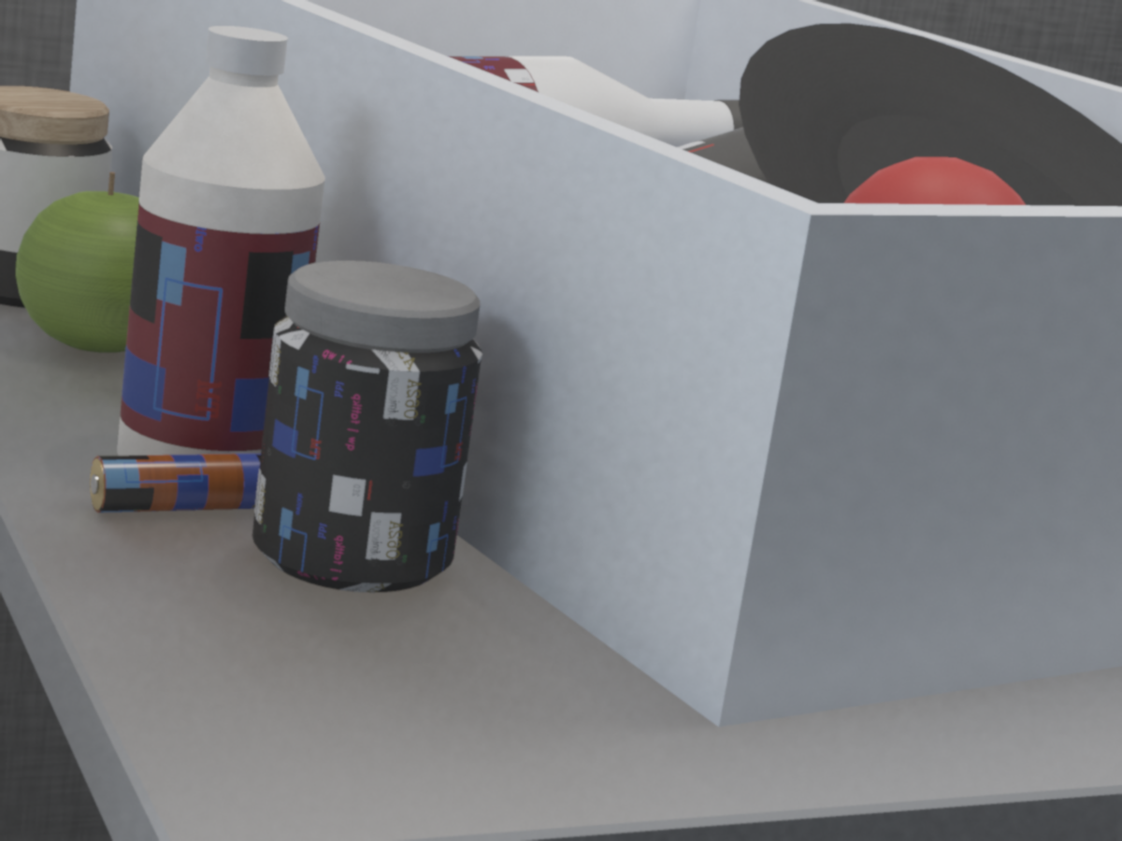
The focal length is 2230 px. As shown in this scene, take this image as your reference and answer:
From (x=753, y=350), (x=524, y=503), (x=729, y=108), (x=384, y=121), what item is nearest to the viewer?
(x=753, y=350)

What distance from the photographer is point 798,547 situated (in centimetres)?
71.3

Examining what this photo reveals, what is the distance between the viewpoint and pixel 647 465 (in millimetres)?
747

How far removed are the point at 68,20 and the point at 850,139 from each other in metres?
0.625

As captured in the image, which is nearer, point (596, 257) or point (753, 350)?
point (753, 350)

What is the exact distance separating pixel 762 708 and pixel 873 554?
0.204ft

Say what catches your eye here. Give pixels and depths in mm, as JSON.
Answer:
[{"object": "battery", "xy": [174, 482], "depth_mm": 823}, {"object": "jar", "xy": [367, 425], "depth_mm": 760}]

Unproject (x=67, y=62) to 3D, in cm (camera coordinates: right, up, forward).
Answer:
(-31.0, 22.5, 140.3)

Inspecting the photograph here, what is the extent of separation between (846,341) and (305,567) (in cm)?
21.1

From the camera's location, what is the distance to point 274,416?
0.778 metres

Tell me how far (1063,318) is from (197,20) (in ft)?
1.525

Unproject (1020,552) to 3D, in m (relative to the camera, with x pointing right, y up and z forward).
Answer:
(0.159, -0.046, 0.771)

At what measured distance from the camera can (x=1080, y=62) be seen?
1707mm

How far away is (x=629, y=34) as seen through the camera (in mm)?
1326

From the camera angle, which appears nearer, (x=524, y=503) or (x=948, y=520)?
(x=948, y=520)

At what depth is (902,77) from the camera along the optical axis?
1.010 m

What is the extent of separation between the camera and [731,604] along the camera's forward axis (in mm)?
711

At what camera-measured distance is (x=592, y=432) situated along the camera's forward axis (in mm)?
773
